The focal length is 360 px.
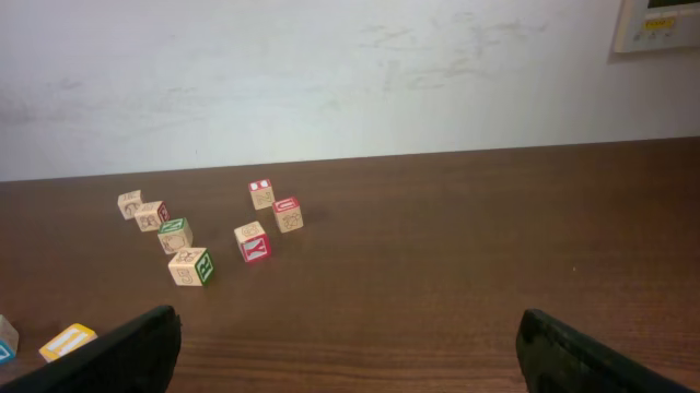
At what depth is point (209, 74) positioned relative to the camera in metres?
0.582

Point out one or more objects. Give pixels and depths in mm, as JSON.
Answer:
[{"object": "white wall", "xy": [328, 75], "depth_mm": 567}, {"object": "yellow block", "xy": [68, 341], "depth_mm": 287}]

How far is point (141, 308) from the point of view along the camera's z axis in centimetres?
35.2

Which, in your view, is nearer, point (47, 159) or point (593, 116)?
point (593, 116)

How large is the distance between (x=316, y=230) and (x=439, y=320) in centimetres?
19.2

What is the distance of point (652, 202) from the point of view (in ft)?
1.389

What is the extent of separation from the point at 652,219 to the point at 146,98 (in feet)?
2.461

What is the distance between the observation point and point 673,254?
0.343 meters

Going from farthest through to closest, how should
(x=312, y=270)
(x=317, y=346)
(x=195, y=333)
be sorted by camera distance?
(x=312, y=270)
(x=195, y=333)
(x=317, y=346)

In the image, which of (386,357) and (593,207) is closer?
(386,357)

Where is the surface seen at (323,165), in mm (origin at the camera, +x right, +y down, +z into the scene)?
(-41, -52, 618)

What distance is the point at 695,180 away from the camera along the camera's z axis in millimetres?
455

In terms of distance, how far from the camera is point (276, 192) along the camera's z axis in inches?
21.45

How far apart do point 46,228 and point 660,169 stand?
0.887m

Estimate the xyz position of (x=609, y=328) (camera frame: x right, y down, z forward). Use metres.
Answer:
(0.208, 0.105, 0.278)

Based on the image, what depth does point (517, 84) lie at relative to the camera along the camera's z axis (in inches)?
21.71

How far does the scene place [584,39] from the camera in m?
0.514

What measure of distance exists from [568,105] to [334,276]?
47.2cm
